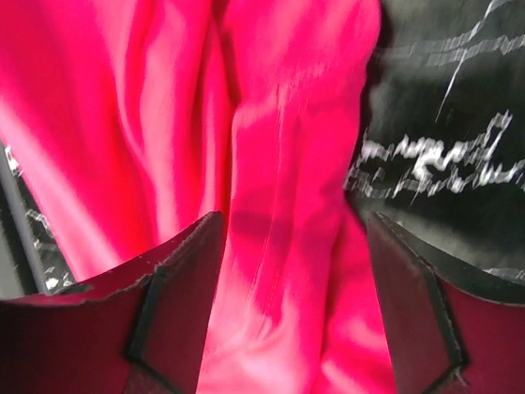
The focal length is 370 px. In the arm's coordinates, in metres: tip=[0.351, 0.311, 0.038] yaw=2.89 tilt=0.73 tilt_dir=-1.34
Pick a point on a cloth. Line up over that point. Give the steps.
Cloth: at (178, 82)
Where the gripper would land: (300, 214)
Error right in the image ≈ -0.050 m
Error up in the image ≈ 0.054 m
Image right, in the arm's axes = (cos(yaw), sin(yaw)) = (cos(2.89), sin(2.89)) = (-0.969, 0.249)
Image up, in the arm's axes = (-sin(yaw), cos(yaw)) = (-0.249, -0.969)
Move = error right * image right + error up * image up = -0.050 * (-0.969, 0.249) + 0.054 * (-0.249, -0.969) = (0.035, -0.065) m
New position = tip + move = (0.351, 0.311) + (0.035, -0.065) = (0.386, 0.246) m
Length of the move = sqrt(0.035^2 + (-0.065)^2) = 0.074 m
Lined up already (within 0.02 m)? 0.074 >= 0.02, so no
